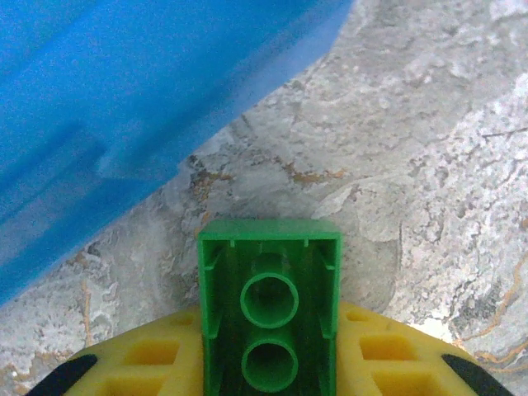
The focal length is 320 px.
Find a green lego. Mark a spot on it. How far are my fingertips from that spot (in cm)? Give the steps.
Where the fingertips would meet: at (268, 320), depth: about 9.3 cm
Green lego: at (270, 271), depth: about 7.3 cm
Forward = object depth - fingertip depth = 7.3 - 9.3 = -2.0 cm
Right of the fingertips: about 0.0 cm
Down from the fingertips: about -1.9 cm
Straight-line distance = sqrt(forward^2 + right^2 + down^2) = sqrt((-2.0)^2 + 0.0^2 + (-1.9)^2) = 2.8 cm
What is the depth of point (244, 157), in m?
0.092
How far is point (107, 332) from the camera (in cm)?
9.7
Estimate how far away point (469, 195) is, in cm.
9.2
